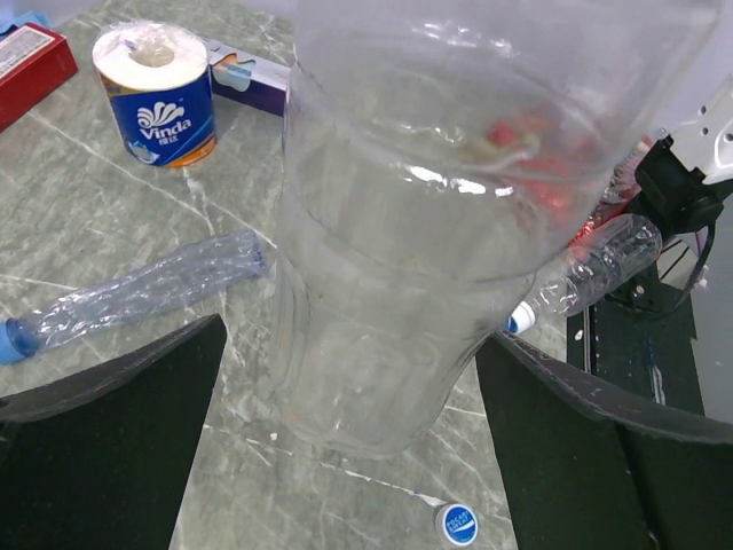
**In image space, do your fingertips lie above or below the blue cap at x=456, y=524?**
above

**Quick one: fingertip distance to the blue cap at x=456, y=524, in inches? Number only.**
10.7

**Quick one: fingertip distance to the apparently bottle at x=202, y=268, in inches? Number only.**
12.5

